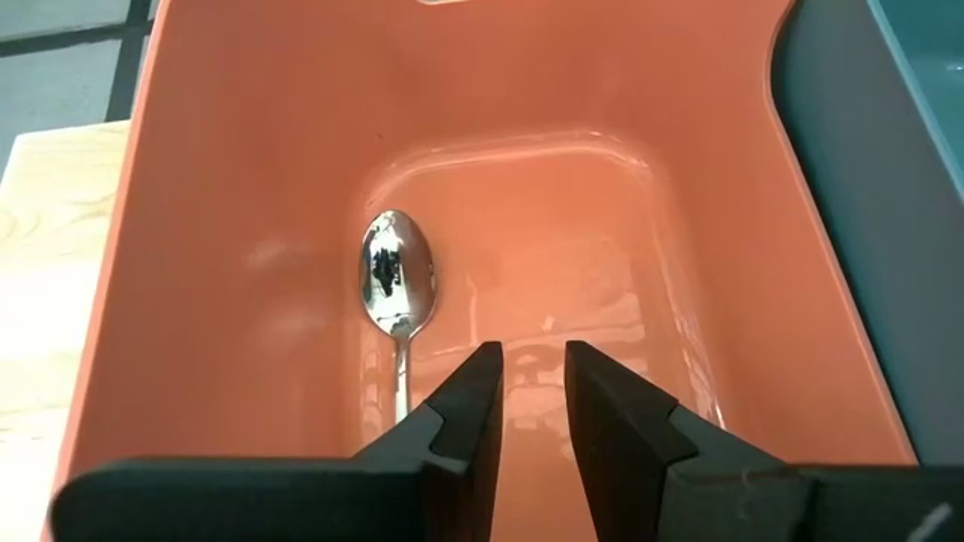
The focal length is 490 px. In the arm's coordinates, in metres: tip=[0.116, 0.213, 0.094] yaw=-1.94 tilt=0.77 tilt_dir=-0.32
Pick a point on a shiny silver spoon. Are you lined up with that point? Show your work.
Shiny silver spoon: at (398, 279)
Spot straight below the gripper: (523, 419)
Error right in the picture ≈ -0.050 m
Error up in the picture ≈ 0.054 m
Picture right, in the arm's axes = (cos(yaw), sin(yaw)) = (cos(-1.94), sin(-1.94)) = (-0.361, -0.933)
Picture up, in the arm's axes = (-sin(yaw), cos(yaw)) = (0.933, -0.361)
Move = error right × picture right + error up × picture up = -0.050 × (-0.361, -0.933) + 0.054 × (0.933, -0.361) = (0.068, 0.027) m
Goal = tip + move = (0.116, 0.213) + (0.068, 0.027) = (0.184, 0.240) m
Distance to move = √(0.068² + 0.027²) = 0.073 m
Lined up (within 0.02 m)? 0.073 ≥ 0.02, so no
